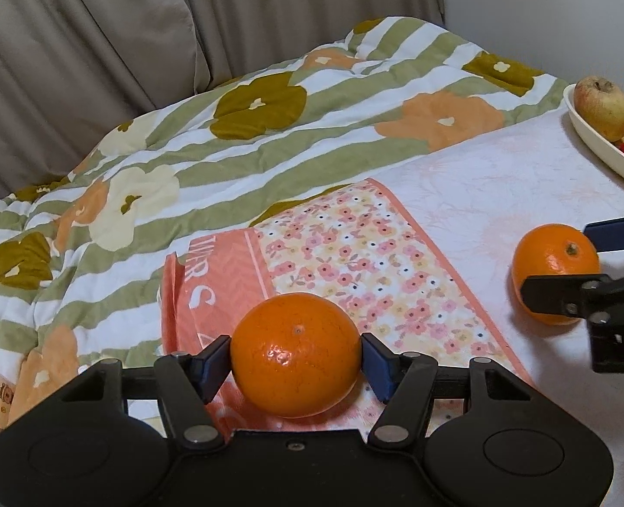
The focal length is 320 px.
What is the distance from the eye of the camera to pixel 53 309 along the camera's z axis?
0.532 m

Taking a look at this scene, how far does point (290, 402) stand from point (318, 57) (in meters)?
1.076

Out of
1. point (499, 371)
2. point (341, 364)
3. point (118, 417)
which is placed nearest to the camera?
point (118, 417)

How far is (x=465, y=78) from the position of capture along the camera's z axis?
25.80 inches

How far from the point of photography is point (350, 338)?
0.134 metres

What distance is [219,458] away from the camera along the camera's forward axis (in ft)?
0.173

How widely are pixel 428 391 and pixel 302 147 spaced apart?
615 mm

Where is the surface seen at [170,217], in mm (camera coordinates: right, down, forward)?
(-282, -75, 604)

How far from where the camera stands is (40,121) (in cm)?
84.6

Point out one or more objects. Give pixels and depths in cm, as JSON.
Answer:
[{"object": "orange", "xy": [296, 353], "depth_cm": 12.2}, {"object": "floral cloth", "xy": [371, 262], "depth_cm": 21.0}]

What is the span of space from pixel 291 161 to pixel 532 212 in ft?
1.602

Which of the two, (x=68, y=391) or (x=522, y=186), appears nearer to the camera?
(x=68, y=391)

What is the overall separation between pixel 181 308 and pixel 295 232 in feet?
0.325

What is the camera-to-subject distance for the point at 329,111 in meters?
0.699

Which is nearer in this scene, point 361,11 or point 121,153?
point 121,153

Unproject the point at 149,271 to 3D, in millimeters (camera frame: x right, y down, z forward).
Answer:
(-298, 31, 540)

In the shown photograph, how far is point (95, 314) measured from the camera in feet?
1.663

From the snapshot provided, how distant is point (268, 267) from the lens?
8.91 inches
